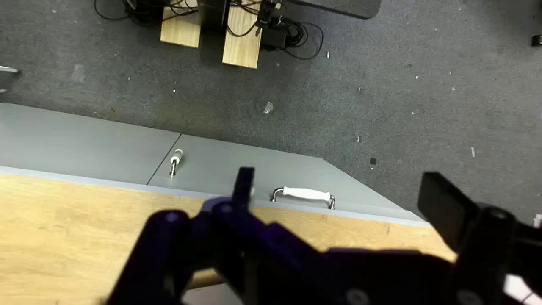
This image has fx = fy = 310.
the carpet at column 402, row 85 observed depth:
1.37 meters
the spot at pixel column 359, row 156 observed depth:
1.39 meters
the spot at pixel column 295, row 28 observed depth:
1.26 meters
the spot at pixel column 442, row 112 observed depth:
1.43 meters
the spot at pixel column 332, row 76 observed depth:
1.32 meters
the spot at pixel column 442, row 145 observed depth:
1.46 meters
